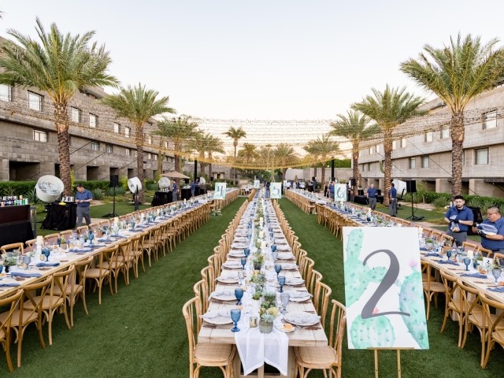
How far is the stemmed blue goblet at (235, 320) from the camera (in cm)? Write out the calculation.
Opposite edges: (235, 308), (235, 332)
True span ~ 23.0 cm
Span in the image = 332 - 308 = 24 px
Focal length ~ 320 px
Depth = focal length * true span / span in the image = 320 * 23.0 / 24 = 306.7 cm
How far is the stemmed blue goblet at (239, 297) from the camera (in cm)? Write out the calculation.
Opposite edges: (239, 287), (237, 305)
True span ~ 19.5 cm
Span in the image = sqrt((239 - 237)**2 + (305 - 287)**2) = 18 px
Depth = focal length * true span / span in the image = 320 * 19.5 / 18 = 346.7 cm
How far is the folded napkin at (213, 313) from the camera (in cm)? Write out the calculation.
Opposite edges: (200, 315), (230, 313)
True span ~ 31.8 cm
Span in the image = sqrt((230 - 200)**2 + (315 - 313)**2) = 30 px
Depth = focal length * true span / span in the image = 320 * 31.8 / 30 = 339.2 cm
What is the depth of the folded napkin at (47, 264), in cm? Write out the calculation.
Opposite edges: (35, 264), (59, 263)
True span ~ 39.2 cm
Span in the image = sqrt((59 - 35)**2 + (264 - 263)**2) = 24 px
Depth = focal length * true span / span in the image = 320 * 39.2 / 24 = 522.7 cm
